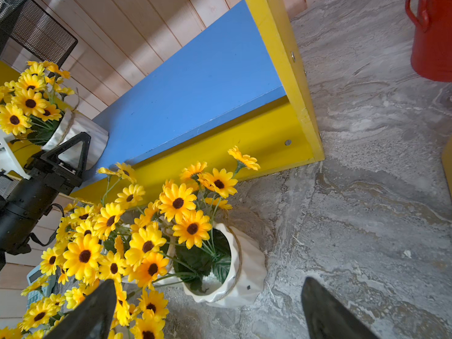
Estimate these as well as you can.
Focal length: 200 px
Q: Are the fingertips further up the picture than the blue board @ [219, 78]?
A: no
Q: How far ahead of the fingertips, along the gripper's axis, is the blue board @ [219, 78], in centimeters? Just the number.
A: 22.4
